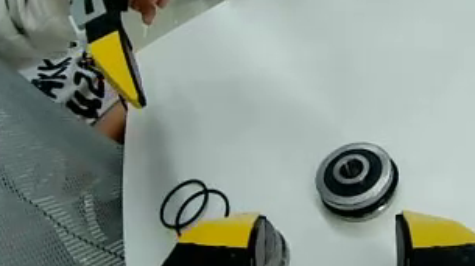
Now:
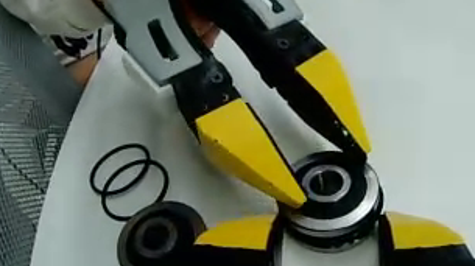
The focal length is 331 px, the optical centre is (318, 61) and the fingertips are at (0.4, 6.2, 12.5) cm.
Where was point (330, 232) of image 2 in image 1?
[359, 205]
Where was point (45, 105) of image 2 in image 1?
[83, 166]
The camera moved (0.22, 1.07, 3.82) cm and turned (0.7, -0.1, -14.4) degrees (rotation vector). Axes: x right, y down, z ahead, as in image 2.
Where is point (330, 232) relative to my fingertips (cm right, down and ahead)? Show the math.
In image 1: (359, 205)
Lens distortion: too large to triangulate
Depth by eye ≈ 10.8 cm
Right of the camera ≈ 0.5 cm
Down from the camera ≈ 6.2 cm
Offset = (right, down, depth) - fingertips = (0.5, 6.2, 10.8) - (0.4, 6.2, 12.5) = (0.1, 0.0, -1.7) cm
Between the fingers? yes
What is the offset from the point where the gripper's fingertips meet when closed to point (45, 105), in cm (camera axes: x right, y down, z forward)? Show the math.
In image 1: (83, 166)
Lens distortion: too large to triangulate
Depth by eye ≈ 21.0 cm
Right of the camera ≈ -23.3 cm
Down from the camera ≈ 3.7 cm
Offset = (right, down, depth) - fingertips = (-23.3, 3.7, 21.0) - (0.4, 6.2, 12.5) = (-23.7, -2.5, 8.5) cm
Between the fingers? no
